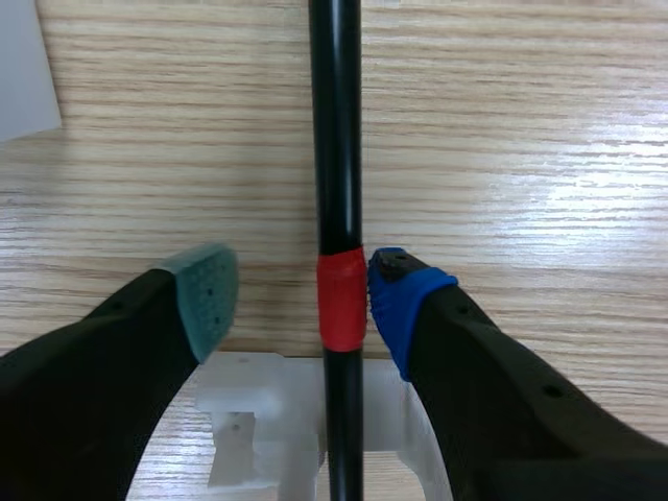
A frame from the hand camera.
Which one is closer to the lens, pixel column 98, row 466 or pixel column 23, row 305, in this image?
pixel column 98, row 466
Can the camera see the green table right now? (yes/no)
no
Range to the small white stand at column 261, row 418? Report lengths in cm. Digits only.
13.1
